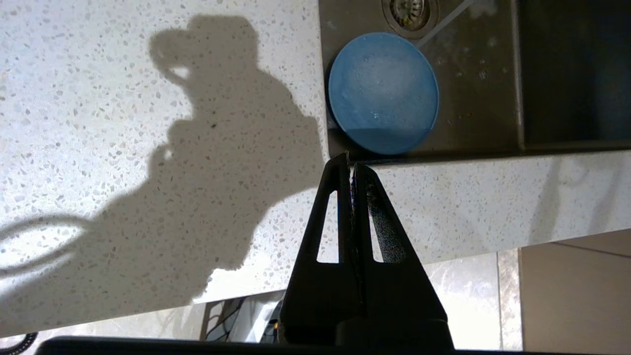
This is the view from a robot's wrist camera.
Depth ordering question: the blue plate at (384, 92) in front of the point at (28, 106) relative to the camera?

No

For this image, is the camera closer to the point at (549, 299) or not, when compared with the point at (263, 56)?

No

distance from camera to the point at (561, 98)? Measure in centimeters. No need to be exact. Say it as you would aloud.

Fifty-five centimetres

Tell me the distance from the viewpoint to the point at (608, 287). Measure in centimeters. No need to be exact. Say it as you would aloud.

One hundred nine centimetres

